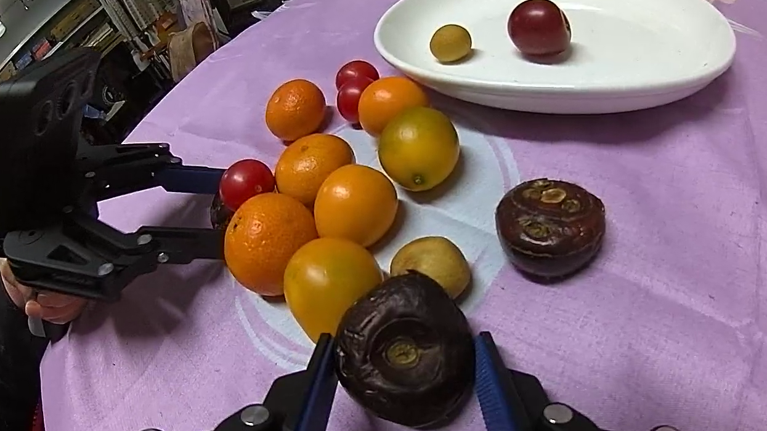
Input: If an ultrasonic sensor beside the lens pinged both, which echo would return first: the red tomato near (247, 179) or the dark brown fruit near (405, 354)?
Output: the dark brown fruit
Input: To set a sponge in the opposite half of the image from the red tomato near (247, 179), should the robot put it in the left or right half?
Output: right
Input: To get the purple cloth near (713, 221) more centred, should the arm rotate the camera a bit right?
Output: yes
